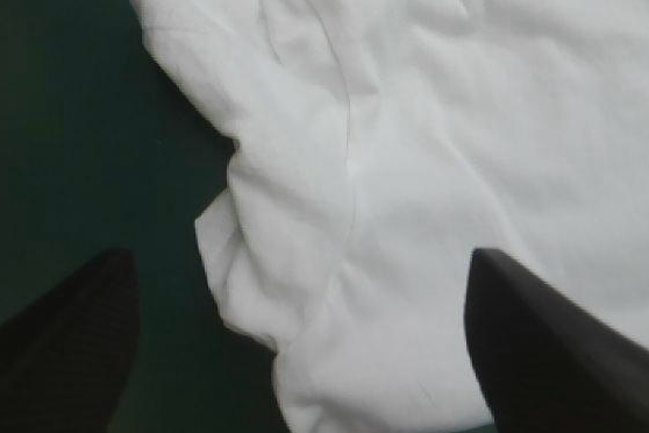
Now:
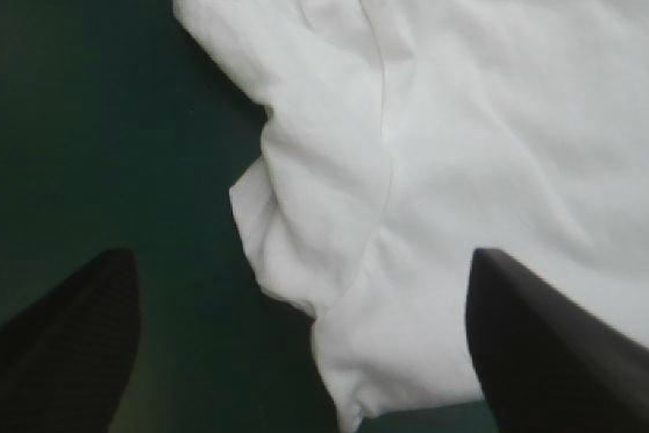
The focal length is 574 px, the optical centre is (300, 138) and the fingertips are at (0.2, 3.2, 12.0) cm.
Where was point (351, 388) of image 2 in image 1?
[312, 423]
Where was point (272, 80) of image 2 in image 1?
[240, 113]
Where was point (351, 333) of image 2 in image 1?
[313, 368]
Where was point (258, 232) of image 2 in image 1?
[223, 264]
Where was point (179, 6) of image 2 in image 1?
[149, 37]
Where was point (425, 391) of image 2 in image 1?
[384, 426]
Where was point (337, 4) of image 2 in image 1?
[305, 39]
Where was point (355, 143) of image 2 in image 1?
[320, 177]
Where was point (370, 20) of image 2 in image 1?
[337, 56]
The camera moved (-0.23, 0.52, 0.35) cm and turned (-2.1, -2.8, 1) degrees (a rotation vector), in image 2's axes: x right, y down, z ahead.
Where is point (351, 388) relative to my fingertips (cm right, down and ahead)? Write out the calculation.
Match in image 1: (312, 423)
Lens distortion: small
Without the rotation = (312, 423) rotated by (2.1, 2.8, -1) degrees = (344, 397)
Disparity in y = 397 - 388 = 9 px, too small to triangulate
Depth by eye: about 21.2 cm
Right of the camera = (x - centre x) * depth / focal length = (351 - 300) * 21.2 / 574 = 1.9 cm
Down from the camera = (y - centre y) * depth / focal length = (388 - 138) * 21.2 / 574 = 9.2 cm
From the fingertips = (right, down, depth) - fingertips = (1.9, 9.2, 21.2) - (0.2, 3.2, 12.0) = (1.7, 6.0, 9.2) cm
Would the fingertips close on that exact spot? no
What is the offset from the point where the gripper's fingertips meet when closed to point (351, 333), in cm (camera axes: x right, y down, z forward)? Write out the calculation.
Match in image 1: (313, 368)
Lens distortion: small
Without the rotation = (313, 368) rotated by (2.1, 2.8, -1) degrees = (345, 344)
Disparity in y = 344 - 333 = 11 px
Pixels from centre = 344 - 138 = 206 px
Depth = (focal length * move down - pixels from centre * move ahead) / disparity = (574 * 0.52 - 206 * 0.35) / 11 = (298.48 - 72.1) / 11 = 226.38 / 11 = 20.6 cm
Right of the camera = (x - centre x) * depth / focal length = (351 - 300) * 20.6 / 574 = 1.8 cm
Down from the camera = (y - centre y) * depth / focal length = (333 - 138) * 20.6 / 574 = 7.0 cm
From the fingertips = (right, down, depth) - fingertips = (1.8, 7.0, 20.6) - (0.2, 3.2, 12.0) = (1.6, 3.8, 8.6) cm
Would the fingertips close on that exact spot? no
